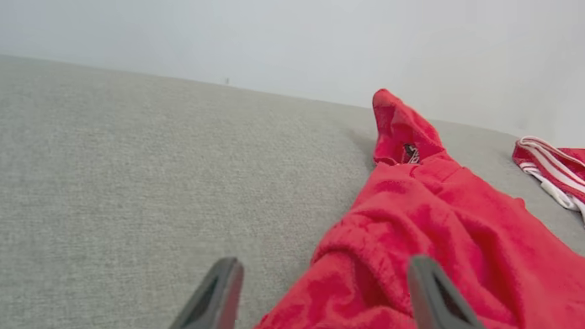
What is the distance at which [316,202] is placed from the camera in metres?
0.246

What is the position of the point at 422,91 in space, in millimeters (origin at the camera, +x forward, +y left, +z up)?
(734, -233, 132)

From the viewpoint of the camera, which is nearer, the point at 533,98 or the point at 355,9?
the point at 355,9

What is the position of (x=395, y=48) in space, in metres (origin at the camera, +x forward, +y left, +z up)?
(0.671, -0.166, 0.188)

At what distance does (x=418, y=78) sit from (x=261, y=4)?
307 mm

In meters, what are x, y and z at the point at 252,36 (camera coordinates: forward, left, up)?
(0.585, 0.054, 0.176)

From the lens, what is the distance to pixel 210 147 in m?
0.262

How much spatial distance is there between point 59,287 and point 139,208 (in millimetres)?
55

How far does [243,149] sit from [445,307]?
8.05 inches

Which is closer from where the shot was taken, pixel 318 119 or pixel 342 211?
pixel 342 211

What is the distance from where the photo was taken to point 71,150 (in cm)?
22.4

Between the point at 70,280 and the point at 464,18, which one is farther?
the point at 464,18

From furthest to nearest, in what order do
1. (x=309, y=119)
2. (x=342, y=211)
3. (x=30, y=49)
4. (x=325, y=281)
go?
(x=30, y=49)
(x=309, y=119)
(x=342, y=211)
(x=325, y=281)

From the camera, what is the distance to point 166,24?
21.25 inches

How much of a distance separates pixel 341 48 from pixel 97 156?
0.485 metres

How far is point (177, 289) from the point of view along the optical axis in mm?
173

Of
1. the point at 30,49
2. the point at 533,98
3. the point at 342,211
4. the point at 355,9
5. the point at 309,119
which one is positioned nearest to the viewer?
the point at 342,211

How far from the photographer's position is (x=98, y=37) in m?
0.521

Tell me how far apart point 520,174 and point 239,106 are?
30.0 cm

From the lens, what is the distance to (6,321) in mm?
142

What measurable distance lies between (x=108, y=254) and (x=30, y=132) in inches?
3.76

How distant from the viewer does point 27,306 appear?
148 mm

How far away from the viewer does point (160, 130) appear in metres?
0.262
